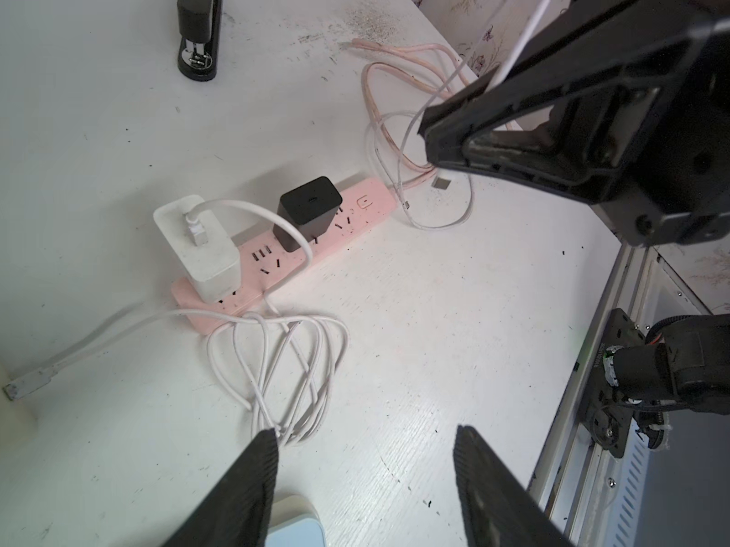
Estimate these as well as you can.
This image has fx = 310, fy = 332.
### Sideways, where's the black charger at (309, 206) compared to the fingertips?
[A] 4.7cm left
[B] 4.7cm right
A

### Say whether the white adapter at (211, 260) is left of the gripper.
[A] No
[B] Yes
B

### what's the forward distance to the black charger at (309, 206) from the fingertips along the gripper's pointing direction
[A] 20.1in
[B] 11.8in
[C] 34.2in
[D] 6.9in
D

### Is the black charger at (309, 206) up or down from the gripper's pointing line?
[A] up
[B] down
A

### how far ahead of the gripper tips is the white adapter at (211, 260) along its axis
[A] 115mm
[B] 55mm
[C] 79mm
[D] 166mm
A

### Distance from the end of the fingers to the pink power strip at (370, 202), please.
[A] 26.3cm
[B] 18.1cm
A

